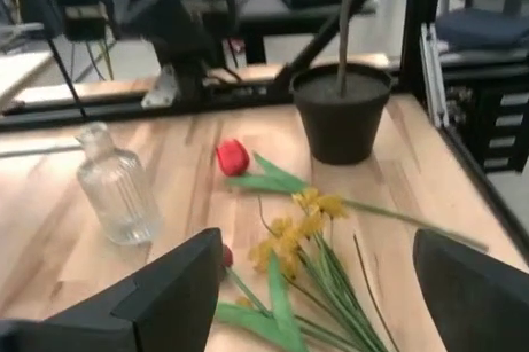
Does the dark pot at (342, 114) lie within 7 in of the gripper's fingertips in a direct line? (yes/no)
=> No.
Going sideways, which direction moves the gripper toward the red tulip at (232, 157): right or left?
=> left
